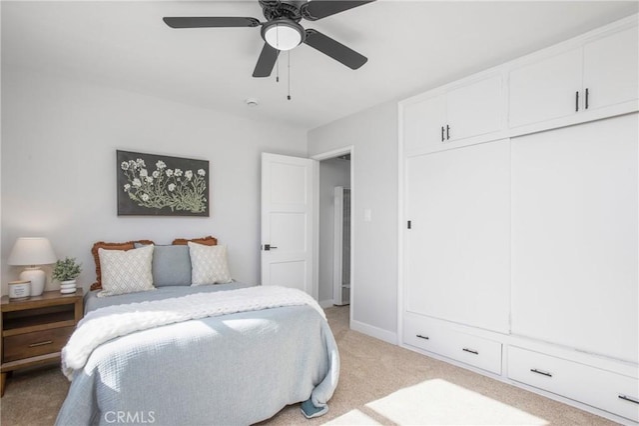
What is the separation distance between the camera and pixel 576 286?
2.24 metres

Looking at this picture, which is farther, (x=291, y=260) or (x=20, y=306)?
(x=291, y=260)

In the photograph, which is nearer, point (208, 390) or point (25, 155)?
point (208, 390)

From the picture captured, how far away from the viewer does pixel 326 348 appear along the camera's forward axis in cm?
229

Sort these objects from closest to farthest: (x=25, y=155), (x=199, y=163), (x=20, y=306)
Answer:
(x=20, y=306) → (x=25, y=155) → (x=199, y=163)

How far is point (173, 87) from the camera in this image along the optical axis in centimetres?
317

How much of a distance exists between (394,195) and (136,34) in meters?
2.52

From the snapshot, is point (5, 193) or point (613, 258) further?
point (5, 193)

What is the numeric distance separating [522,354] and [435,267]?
2.99 ft

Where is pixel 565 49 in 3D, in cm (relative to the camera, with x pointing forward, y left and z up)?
(229, -167, 111)

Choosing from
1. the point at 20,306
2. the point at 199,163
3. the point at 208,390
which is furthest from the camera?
the point at 199,163

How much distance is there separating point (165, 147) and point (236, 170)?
0.80 meters

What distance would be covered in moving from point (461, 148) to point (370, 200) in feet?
3.65

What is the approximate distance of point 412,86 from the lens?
3.11 metres

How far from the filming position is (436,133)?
3055 mm

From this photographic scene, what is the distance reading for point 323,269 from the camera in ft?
15.8

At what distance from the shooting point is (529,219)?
2461 mm

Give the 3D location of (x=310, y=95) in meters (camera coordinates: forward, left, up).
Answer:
(3.35, 0.09, 1.17)

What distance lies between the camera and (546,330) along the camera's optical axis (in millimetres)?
2361

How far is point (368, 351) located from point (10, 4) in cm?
358

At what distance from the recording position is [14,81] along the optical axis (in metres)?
2.77

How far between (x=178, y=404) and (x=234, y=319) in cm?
49

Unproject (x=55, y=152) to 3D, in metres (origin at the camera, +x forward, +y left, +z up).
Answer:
(2.93, 2.30, 0.53)
